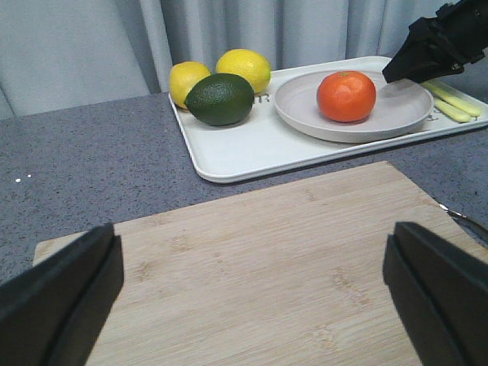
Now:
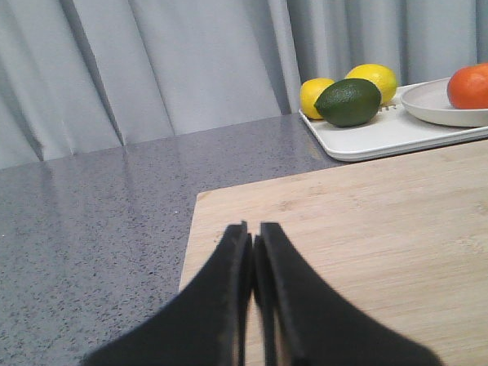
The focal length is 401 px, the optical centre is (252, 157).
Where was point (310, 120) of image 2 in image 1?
[180, 111]
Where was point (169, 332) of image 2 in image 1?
on the gripper
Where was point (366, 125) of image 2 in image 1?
[239, 125]
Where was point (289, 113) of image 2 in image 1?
[158, 92]
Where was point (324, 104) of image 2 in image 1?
[194, 103]
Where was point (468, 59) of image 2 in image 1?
[338, 44]
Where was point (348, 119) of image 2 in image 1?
[219, 119]
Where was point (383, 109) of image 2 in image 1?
[257, 100]
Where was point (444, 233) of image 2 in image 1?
[303, 320]
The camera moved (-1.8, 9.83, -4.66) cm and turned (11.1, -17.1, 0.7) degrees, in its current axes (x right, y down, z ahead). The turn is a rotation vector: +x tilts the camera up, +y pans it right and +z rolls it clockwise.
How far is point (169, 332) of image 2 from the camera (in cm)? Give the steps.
In image 1: it moves with the camera, so can't triangulate
Depth by eye ≈ 6.2 cm
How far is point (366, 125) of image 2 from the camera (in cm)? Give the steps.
In image 1: (239, 125)
Lens distortion: small
Corrected for the turn = (239, 125) rotated by (-11.1, 17.1, -0.7) degrees = (362, 203)
Shift in y = 203 − 125 = 78 px
Pixels from centre = 203 − 157 = 46 px
Depth = (focal length × move down − pixels from centre × move ahead) ÷ shift = (401 × 9.83 − 46 × (-4.66)) ÷ 78 = (3941.83 − (-214.36)) ÷ 78 = 4156.19 ÷ 78 = 53.3 cm
